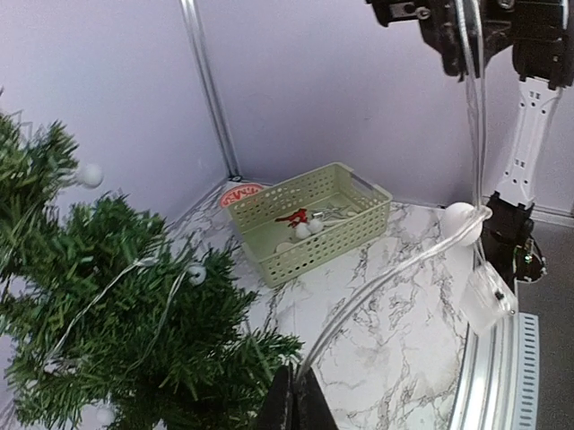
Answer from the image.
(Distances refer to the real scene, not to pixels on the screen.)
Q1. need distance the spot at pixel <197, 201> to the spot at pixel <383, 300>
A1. Approx. 61.5 cm.

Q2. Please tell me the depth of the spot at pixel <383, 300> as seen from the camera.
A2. Approx. 47.6 cm.

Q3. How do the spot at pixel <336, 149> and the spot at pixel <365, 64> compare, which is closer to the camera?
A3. The spot at pixel <365, 64>.

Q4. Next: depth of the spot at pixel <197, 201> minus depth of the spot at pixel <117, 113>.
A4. Approx. 27.8 cm.

